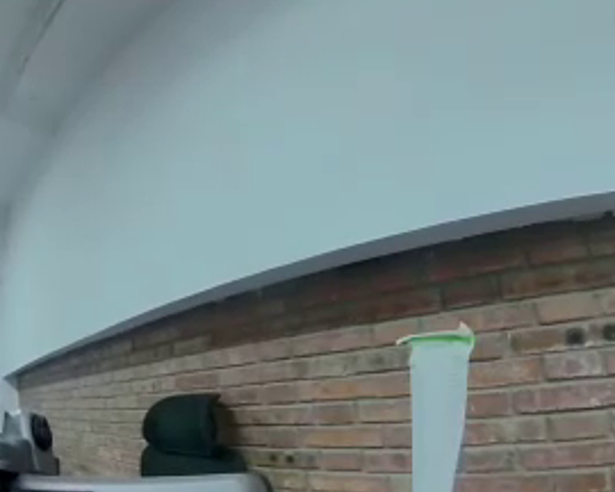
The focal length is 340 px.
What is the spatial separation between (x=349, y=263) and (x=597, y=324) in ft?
1.69

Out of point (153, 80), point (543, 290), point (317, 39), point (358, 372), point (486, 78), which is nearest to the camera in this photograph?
point (543, 290)

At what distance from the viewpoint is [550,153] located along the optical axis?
473 mm

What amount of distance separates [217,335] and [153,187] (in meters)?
0.53

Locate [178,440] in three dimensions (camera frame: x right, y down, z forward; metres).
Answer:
(-0.380, 0.497, 0.871)

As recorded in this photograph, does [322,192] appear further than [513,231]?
Yes

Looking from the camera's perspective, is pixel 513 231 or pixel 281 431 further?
pixel 281 431

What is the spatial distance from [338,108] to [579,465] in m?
0.88

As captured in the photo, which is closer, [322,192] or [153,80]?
[322,192]

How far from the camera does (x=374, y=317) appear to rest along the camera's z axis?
2.397 ft

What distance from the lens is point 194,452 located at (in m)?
0.84

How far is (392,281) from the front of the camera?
2.379 ft

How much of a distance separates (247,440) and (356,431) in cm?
36.2

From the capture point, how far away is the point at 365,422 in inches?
26.88

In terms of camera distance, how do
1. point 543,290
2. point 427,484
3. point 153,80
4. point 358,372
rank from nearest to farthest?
point 427,484, point 543,290, point 358,372, point 153,80

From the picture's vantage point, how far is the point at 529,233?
57.1 centimetres

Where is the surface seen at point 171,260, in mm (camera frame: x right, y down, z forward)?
(-382, 32, 1019)

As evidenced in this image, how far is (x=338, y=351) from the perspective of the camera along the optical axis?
768 millimetres

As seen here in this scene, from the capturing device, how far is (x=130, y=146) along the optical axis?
140.1 centimetres

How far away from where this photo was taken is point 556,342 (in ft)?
1.60

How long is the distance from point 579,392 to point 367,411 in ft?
1.46

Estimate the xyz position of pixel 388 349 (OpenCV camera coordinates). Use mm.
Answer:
(164, 216, 693)

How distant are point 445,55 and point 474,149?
23.8cm
